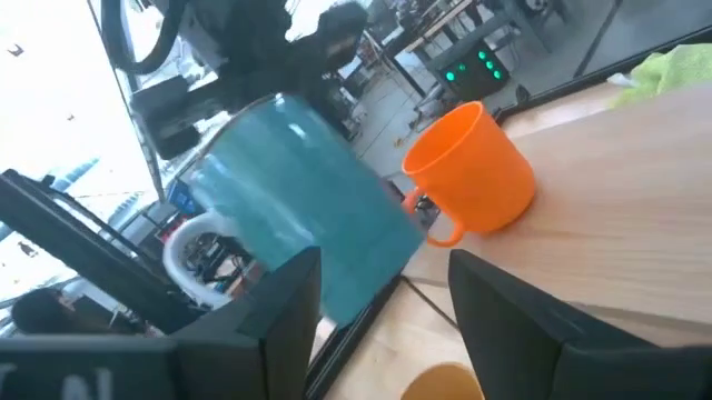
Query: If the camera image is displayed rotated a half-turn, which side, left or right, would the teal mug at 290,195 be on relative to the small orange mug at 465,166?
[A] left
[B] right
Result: B
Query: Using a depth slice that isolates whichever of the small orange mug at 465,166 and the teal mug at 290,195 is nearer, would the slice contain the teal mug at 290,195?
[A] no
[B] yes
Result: B
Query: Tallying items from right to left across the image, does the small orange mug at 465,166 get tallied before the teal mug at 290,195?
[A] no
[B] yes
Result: B
